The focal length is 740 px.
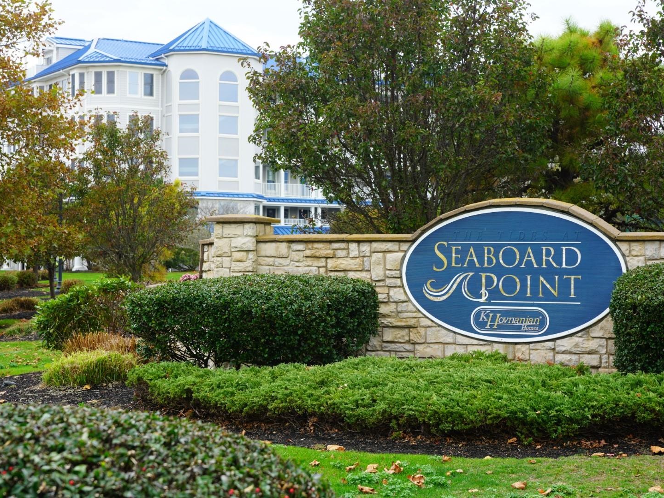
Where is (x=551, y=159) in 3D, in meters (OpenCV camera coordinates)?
(4.09, -1.67, 13.86)

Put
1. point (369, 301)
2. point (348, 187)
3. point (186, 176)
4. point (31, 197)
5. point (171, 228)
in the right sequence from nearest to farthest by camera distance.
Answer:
1. point (369, 301)
2. point (348, 187)
3. point (31, 197)
4. point (171, 228)
5. point (186, 176)

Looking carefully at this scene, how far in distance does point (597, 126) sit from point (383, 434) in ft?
29.8

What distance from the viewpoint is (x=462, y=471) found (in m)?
5.05

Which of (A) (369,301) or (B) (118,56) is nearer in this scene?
(A) (369,301)

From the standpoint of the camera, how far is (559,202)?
29.3ft

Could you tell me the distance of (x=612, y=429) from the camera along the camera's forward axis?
5.97 metres

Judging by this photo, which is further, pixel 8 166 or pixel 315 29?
pixel 8 166

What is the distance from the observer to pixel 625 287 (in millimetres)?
7563

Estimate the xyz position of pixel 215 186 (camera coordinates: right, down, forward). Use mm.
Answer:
(-7000, -3757, 44716)

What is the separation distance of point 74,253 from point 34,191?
2893 millimetres

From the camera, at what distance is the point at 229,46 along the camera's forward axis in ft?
145

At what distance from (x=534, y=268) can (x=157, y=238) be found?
13.0 metres

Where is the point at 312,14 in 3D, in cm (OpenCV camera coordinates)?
(-33, -398, 1264)

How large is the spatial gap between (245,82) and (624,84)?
3668 centimetres

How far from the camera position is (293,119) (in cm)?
1225

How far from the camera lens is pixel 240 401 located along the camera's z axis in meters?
6.41

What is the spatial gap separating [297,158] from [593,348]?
598 centimetres

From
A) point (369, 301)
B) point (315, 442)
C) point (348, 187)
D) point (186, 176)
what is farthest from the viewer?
point (186, 176)

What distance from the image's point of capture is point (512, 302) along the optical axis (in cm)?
894

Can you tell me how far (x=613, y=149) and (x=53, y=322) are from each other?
861 cm

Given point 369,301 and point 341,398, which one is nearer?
point 341,398

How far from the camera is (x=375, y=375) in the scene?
6.88m
